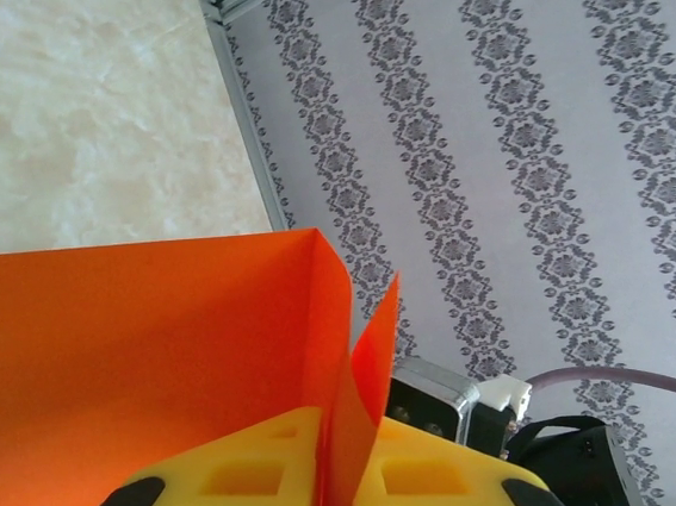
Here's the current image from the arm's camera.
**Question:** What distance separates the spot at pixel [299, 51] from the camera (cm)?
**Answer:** Roughly 67.8 cm from the viewpoint.

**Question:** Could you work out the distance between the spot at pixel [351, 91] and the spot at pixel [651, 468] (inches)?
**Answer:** Around 24.9 in, point to point.

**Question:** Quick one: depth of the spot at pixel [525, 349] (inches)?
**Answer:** Looks like 24.7 in.

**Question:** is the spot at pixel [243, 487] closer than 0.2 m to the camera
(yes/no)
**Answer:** Yes.

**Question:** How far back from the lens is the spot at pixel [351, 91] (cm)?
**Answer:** Looks like 65.9 cm.

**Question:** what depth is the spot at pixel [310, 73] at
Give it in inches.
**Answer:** Roughly 26.7 in.

